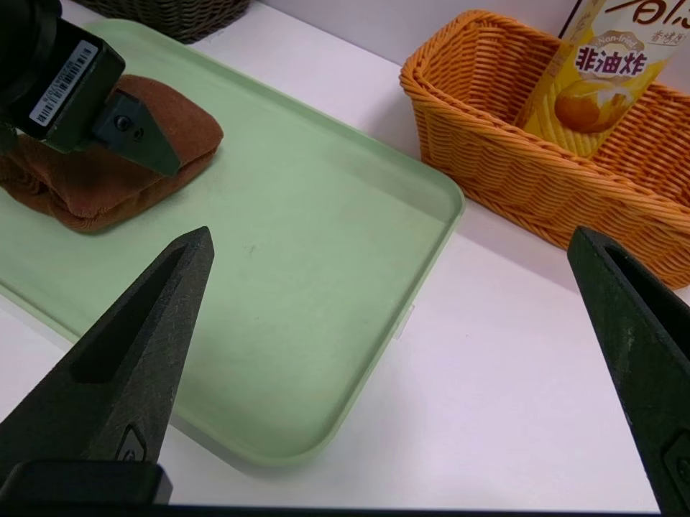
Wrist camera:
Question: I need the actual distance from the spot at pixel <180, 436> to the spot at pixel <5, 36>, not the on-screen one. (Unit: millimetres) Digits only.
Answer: 191

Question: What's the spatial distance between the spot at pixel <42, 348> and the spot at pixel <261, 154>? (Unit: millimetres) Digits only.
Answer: 206

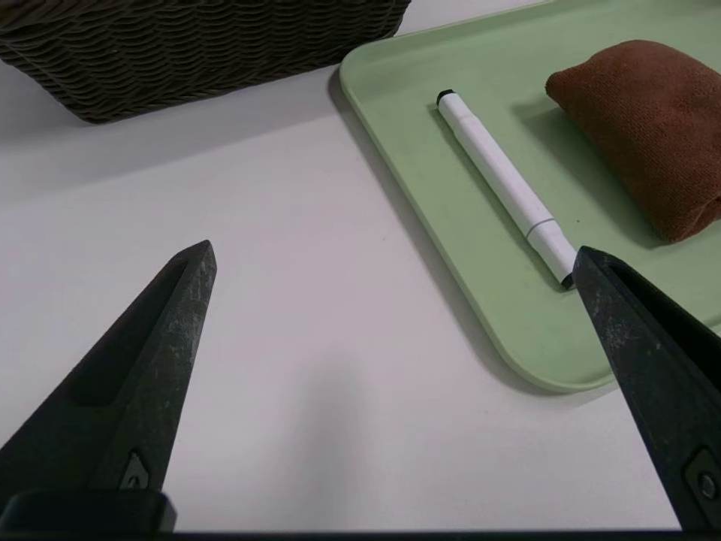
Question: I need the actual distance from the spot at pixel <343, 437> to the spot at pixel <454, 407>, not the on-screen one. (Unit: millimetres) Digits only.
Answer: 52

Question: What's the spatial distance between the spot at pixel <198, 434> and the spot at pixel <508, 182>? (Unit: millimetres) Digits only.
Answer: 207

